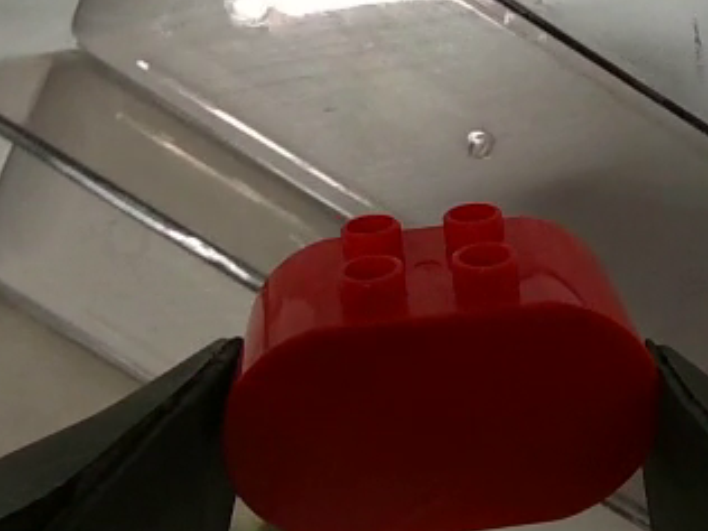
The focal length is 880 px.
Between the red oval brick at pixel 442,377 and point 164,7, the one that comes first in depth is the red oval brick at pixel 442,377.
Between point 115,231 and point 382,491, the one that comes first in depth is point 382,491.
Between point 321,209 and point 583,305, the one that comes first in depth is point 583,305.
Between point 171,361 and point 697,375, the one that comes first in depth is point 697,375.
